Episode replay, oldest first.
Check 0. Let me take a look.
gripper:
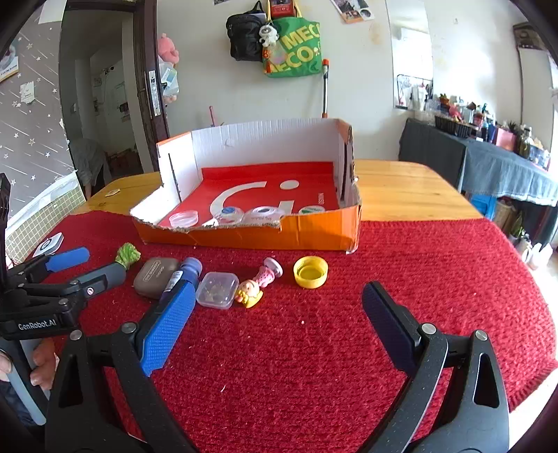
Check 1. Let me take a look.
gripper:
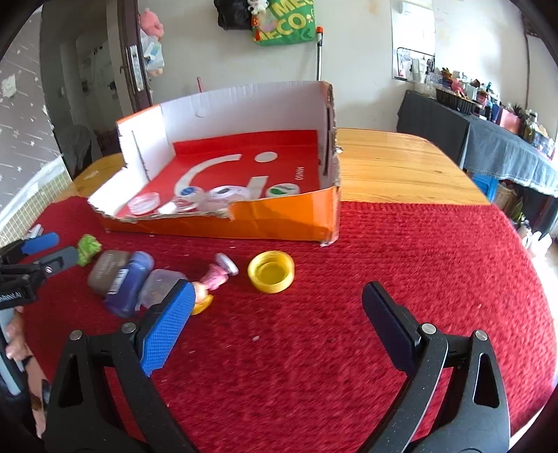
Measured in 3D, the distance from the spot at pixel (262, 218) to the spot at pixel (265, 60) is 128.3 cm.
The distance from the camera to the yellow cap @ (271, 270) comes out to 15.5 cm.
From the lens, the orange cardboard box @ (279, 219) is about 15.2 cm away.
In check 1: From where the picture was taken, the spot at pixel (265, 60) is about 101.0 cm away.
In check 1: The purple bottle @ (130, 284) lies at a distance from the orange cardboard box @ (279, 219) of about 12.5 cm.
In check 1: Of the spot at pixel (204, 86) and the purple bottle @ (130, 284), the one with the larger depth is the spot at pixel (204, 86).
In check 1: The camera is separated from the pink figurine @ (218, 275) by 14.6 cm.
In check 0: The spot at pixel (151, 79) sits 71.4 cm from the camera.
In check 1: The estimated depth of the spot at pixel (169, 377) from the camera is 9.8 cm.
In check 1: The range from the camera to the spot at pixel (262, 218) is 15.1 cm.
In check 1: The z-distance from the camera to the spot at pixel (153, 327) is 6.6 cm.
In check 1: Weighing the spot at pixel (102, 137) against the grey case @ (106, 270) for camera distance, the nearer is the grey case @ (106, 270).
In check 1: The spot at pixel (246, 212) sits 14.4 cm from the camera.
